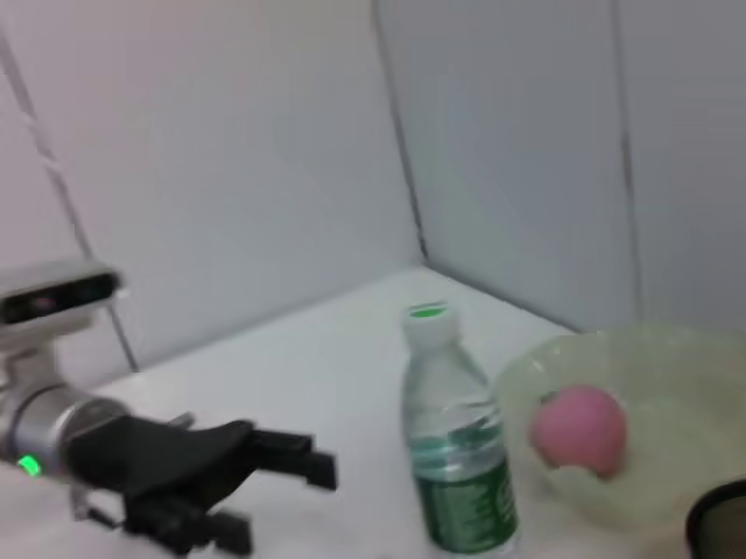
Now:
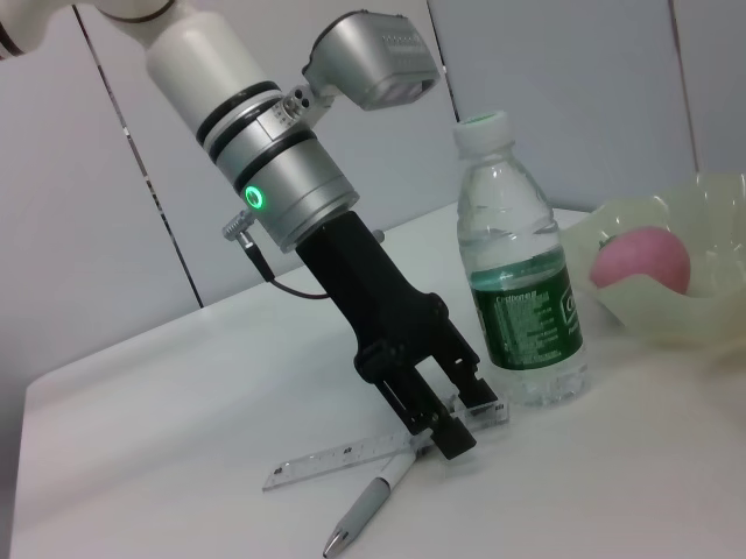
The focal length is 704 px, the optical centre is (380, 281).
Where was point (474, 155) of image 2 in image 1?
[422, 349]
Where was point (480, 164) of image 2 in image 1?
[427, 359]
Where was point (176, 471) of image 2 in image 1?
out of view
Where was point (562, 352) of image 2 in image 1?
[496, 540]
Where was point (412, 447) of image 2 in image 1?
out of view
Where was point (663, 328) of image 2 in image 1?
[595, 509]
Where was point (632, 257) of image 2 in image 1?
[570, 425]
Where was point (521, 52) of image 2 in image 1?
[478, 153]
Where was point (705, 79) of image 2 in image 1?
[652, 230]
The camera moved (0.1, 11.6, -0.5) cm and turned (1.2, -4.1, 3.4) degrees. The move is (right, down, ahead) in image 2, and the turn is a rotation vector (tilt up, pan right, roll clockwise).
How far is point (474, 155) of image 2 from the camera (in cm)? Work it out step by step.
Match in image 1: (422, 349)
Lens distortion: small
With the camera's turn undone = (422, 349) rotated by (-1.2, 4.1, -3.4) degrees = (477, 360)
Shift in y = 360 − 155 = 205 px
Pixels from centre = 360 − 281 = 79 px
Depth = (focal length × move down − pixels from centre × move ahead) / shift = (704 × 11.6 − 79 × (-0.5)) / 205 = (8166.4 − (-39.5)) / 205 = 8205.9 / 205 = 40.0 cm
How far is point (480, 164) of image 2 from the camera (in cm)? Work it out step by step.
Match in image 1: (427, 359)
Lens distortion: small
With the camera's turn undone = (427, 359) rotated by (-1.2, 4.1, -3.4) degrees = (483, 370)
Shift in y = 370 − 164 = 206 px
Pixels from centre = 370 − 281 = 89 px
Depth = (focal length × move down − pixels from centre × move ahead) / shift = (704 × 11.6 − 89 × (-0.5)) / 206 = (8166.4 − (-44.5)) / 206 = 8210.9 / 206 = 39.9 cm
